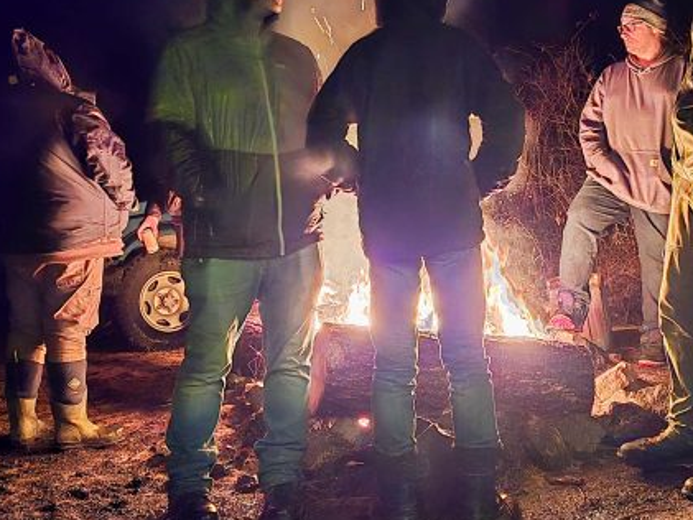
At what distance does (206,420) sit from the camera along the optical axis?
11.9ft

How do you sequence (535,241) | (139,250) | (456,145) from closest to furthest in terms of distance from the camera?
(456,145) → (139,250) → (535,241)

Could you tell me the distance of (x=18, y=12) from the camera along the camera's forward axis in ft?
49.3

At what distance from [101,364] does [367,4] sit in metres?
5.27

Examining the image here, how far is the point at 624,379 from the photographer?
5.15m

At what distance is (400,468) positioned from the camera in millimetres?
3473

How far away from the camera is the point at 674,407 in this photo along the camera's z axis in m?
4.11

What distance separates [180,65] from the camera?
11.4ft

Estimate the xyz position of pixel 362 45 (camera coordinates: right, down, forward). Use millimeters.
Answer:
(67, -869, 3409)

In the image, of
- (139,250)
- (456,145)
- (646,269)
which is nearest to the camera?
(456,145)

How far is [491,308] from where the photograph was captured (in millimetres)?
6032

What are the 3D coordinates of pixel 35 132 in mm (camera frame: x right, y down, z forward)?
(-1683, -693, 4658)

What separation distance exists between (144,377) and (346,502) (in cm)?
300

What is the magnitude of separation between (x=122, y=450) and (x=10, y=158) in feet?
5.57

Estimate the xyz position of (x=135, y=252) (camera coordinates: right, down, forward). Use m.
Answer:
(-1.77, -0.07, 7.27)

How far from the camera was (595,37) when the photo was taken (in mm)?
16197

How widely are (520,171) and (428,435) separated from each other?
6.43 m

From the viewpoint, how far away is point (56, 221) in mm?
4639

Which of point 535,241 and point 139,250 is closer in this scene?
point 139,250

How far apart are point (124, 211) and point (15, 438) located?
138 centimetres

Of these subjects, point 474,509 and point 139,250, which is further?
point 139,250

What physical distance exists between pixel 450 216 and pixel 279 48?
3.54 ft
